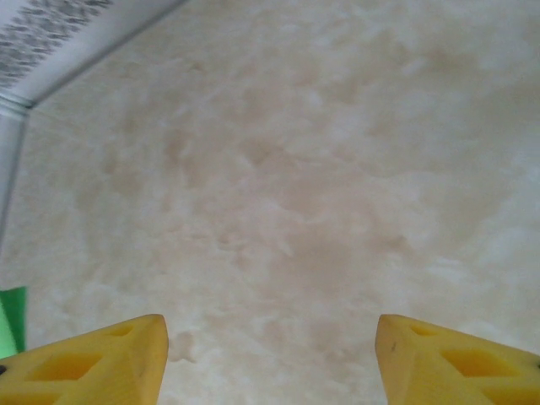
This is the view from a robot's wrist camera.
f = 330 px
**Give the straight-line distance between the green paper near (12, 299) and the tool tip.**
27.9 cm

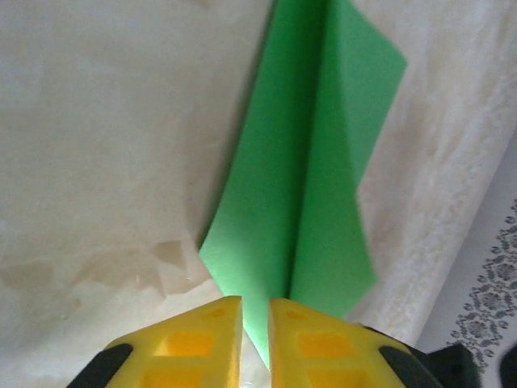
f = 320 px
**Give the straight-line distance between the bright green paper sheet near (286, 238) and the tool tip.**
5.1 cm

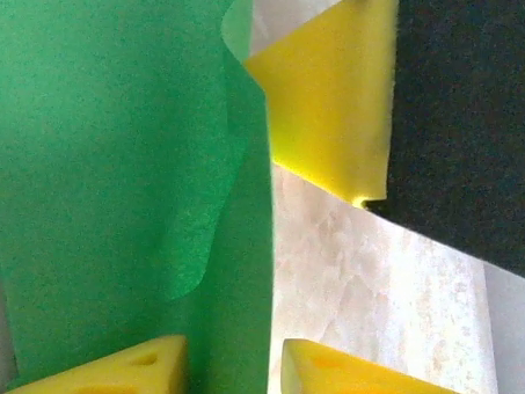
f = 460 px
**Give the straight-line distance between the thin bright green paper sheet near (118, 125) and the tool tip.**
5.5 cm

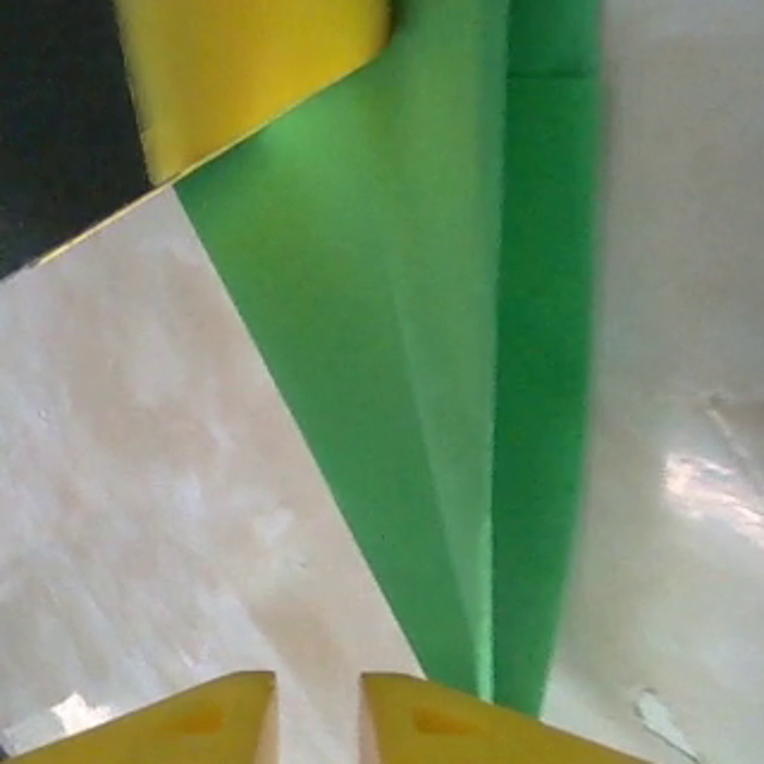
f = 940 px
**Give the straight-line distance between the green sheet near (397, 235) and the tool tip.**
6.8 cm

